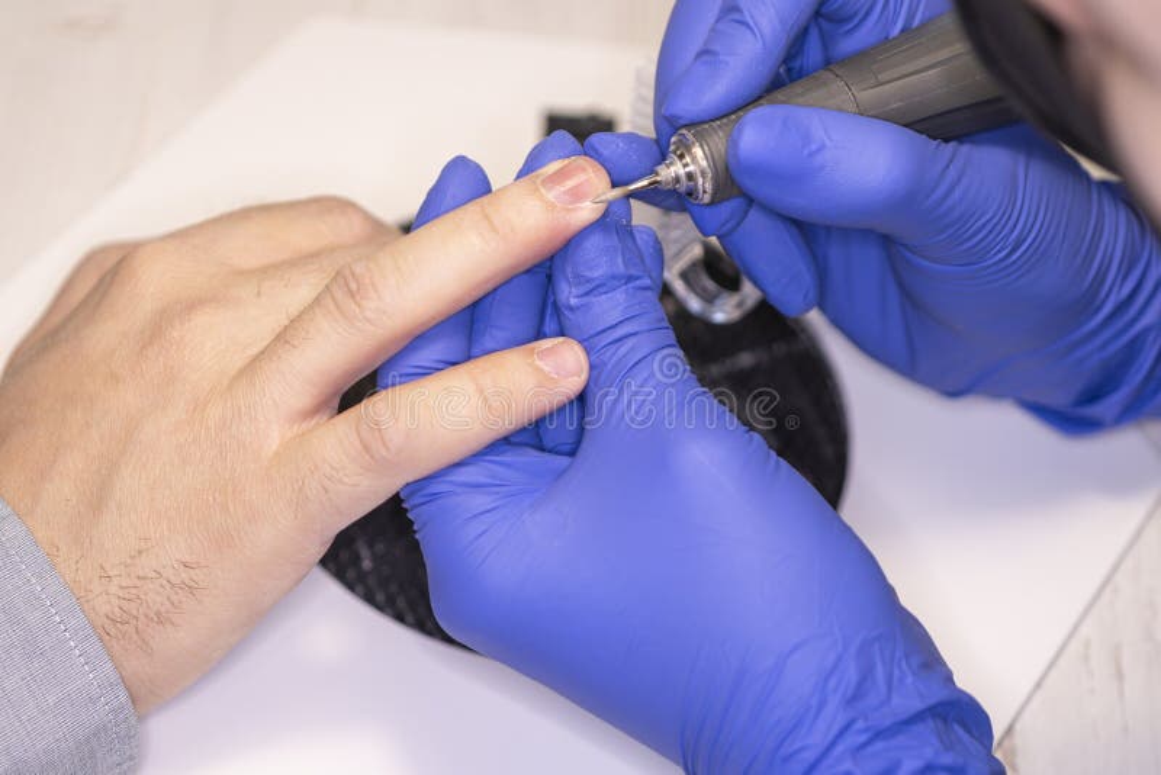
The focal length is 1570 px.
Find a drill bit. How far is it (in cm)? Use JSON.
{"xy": [629, 189], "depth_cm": 30.1}
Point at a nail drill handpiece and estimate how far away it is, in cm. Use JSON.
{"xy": [852, 84], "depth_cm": 30.5}
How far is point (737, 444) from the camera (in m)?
0.29
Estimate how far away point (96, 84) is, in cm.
40.4
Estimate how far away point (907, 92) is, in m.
0.30
